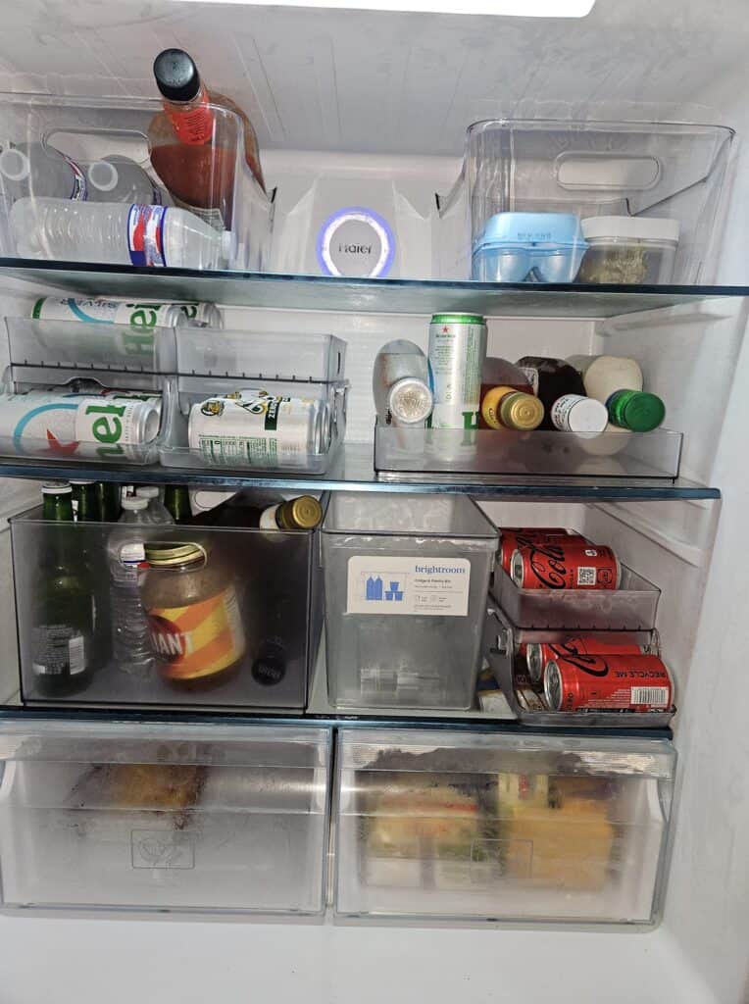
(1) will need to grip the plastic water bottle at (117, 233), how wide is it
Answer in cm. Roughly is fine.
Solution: 5 cm
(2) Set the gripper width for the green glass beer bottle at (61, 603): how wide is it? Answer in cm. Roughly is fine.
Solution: 5 cm
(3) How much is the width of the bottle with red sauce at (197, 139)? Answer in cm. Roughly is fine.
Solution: 9 cm
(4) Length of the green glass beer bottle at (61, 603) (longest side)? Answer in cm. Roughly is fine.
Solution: 20 cm
